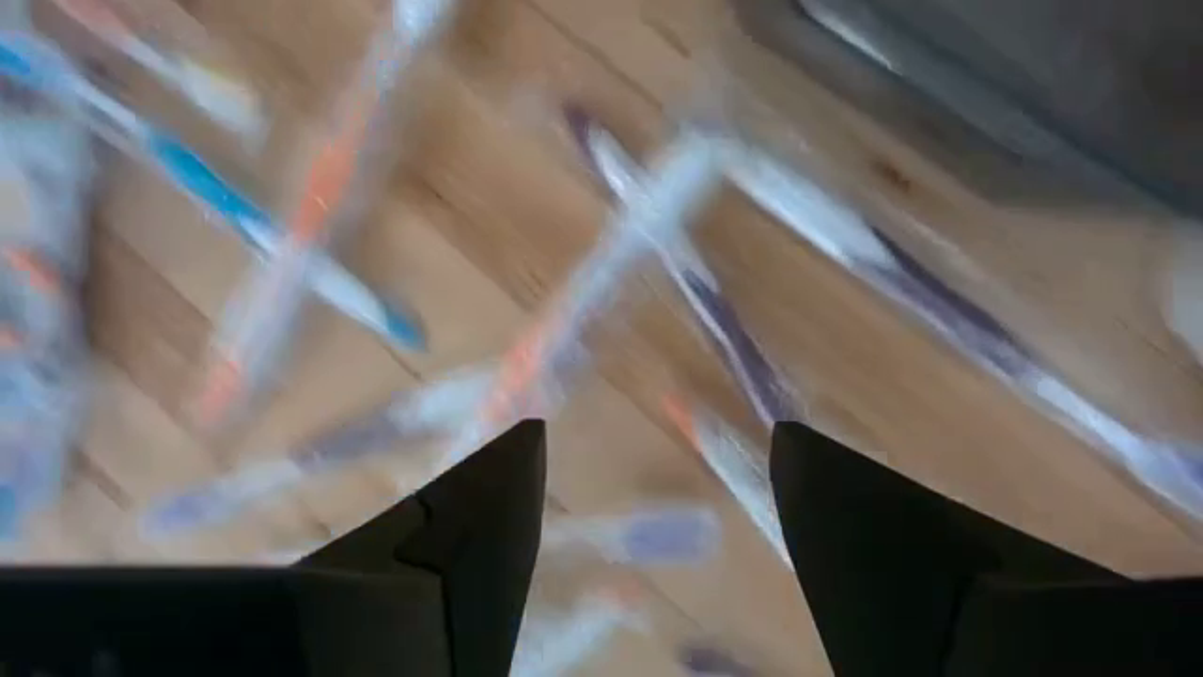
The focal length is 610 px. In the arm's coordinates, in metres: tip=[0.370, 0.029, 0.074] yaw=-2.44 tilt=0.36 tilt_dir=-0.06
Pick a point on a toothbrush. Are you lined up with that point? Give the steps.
Toothbrush: at (34, 66)
Spot straight below the gripper: (707, 370)
Error right in the image ≈ -0.231 m
Error up in the image ≈ 0.101 m
Image right, in the arm's axes = (cos(yaw), sin(yaw)) = (cos(-2.44), sin(-2.44)) = (-0.764, -0.645)
Image up, in the arm's axes = (-sin(yaw), cos(yaw)) = (0.645, -0.764)
Move = error right × image right + error up × image up = -0.231 × (-0.764, -0.645) + 0.101 × (0.645, -0.764) = (0.242, 0.072) m
New position = tip + move = (0.370, 0.029) + (0.242, 0.072) = (0.612, 0.101) m
Length of the move = √(0.242² + 0.072²) = 0.252 m
Lined up (within 0.02 m)? 0.252 ≥ 0.02, so no
